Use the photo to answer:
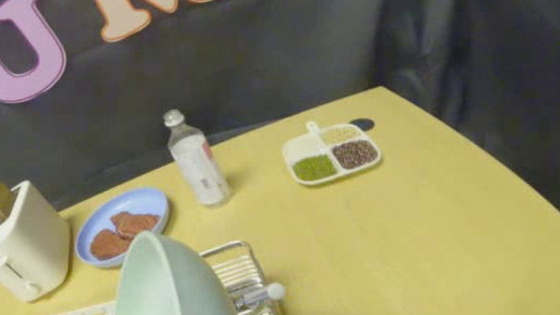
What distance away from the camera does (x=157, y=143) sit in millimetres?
876

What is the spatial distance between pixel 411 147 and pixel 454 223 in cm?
20.5

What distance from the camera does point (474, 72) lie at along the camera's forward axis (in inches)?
33.88

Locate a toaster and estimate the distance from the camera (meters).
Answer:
(23, 242), 0.457 meters

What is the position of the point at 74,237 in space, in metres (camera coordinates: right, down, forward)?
(-0.430, 0.176, 0.630)

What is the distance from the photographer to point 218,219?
1.818 ft

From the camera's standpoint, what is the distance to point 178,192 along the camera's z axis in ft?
2.141

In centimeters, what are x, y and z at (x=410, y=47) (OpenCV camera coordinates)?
(33.3, -33.3, 82.2)

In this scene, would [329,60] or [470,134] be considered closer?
[329,60]

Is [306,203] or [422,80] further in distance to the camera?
[422,80]

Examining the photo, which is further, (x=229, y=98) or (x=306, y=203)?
(x=229, y=98)

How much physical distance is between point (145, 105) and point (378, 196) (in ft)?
1.979

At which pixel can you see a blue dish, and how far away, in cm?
(120, 226), 59.3 cm

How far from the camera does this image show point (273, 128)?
76.8 centimetres

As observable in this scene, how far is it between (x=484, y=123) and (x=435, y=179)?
0.562 m

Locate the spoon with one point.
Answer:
(263, 291)

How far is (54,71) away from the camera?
2.314ft

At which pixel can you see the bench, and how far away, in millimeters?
(456,274), 355 millimeters

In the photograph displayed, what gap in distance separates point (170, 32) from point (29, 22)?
0.350 m

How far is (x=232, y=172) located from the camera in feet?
2.155

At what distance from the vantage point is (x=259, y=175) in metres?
0.628

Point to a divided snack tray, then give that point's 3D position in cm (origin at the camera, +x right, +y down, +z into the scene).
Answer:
(332, 153), at (9.1, -1.0, 60.7)

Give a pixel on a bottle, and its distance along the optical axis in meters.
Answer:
(196, 158), 0.534 meters
